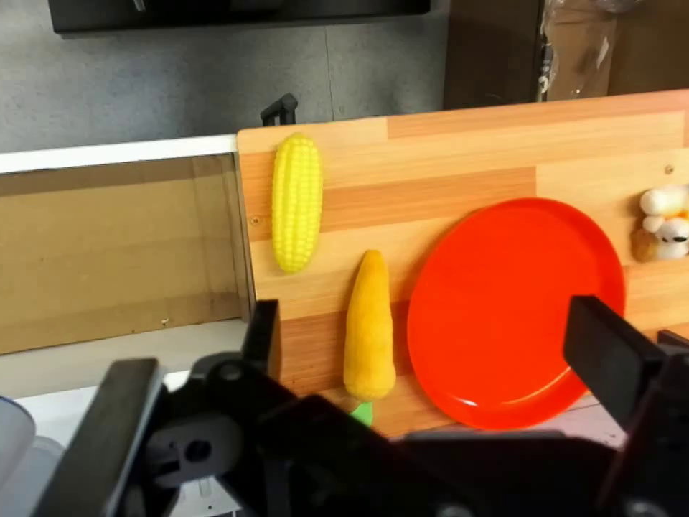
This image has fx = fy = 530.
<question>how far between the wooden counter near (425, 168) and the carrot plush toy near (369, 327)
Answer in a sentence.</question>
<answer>The estimated distance from the carrot plush toy near (369, 327) to the wooden counter near (425, 168) is 4.8 inches.</answer>
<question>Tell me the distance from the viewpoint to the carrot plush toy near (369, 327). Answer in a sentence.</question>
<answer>Measured from the camera, the carrot plush toy near (369, 327) is 14.5 inches away.</answer>
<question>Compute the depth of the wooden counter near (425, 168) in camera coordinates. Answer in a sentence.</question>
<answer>The range from the camera to the wooden counter near (425, 168) is 15.1 inches.</answer>
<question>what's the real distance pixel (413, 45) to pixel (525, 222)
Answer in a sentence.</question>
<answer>Pixel (525, 222) lies at a distance from pixel (413, 45) of about 28.7 inches.</answer>
